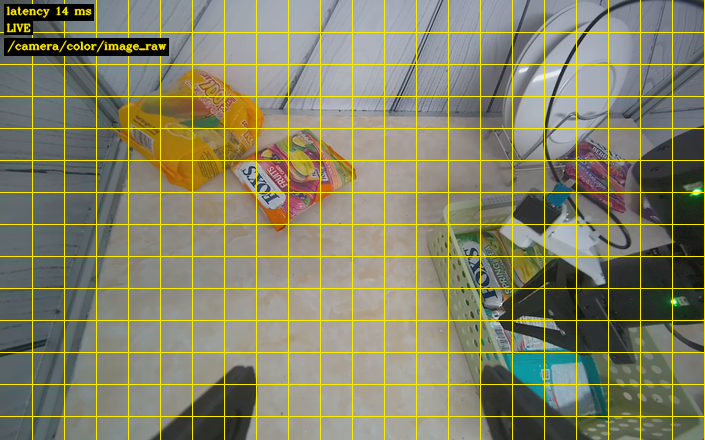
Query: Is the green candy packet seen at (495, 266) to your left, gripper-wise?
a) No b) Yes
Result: a
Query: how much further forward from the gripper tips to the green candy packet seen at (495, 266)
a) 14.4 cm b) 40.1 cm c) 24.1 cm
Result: c
